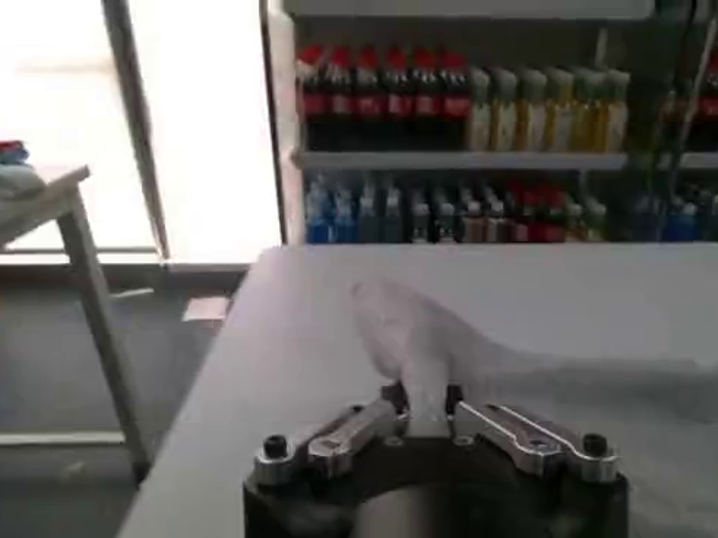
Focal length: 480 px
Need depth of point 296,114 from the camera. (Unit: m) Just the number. 1.34
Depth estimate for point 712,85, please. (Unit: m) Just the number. 1.19
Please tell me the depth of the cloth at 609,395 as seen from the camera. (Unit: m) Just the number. 0.28
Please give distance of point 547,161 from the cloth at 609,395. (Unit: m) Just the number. 1.08
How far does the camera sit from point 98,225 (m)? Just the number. 2.10
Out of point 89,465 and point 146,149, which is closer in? point 89,465
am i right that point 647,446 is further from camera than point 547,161 No.
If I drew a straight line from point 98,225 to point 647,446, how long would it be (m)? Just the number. 2.25
